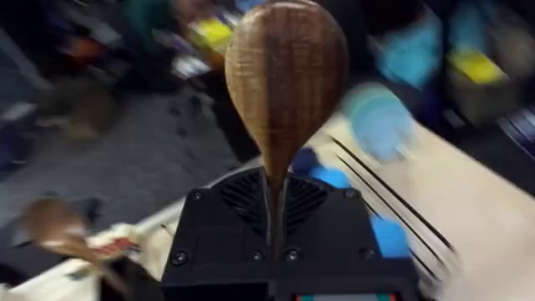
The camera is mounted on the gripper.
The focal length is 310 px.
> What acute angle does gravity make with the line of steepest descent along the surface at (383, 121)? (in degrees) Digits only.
23
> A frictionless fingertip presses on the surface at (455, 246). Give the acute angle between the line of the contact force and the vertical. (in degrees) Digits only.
0
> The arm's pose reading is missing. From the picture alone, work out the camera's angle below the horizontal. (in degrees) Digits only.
39
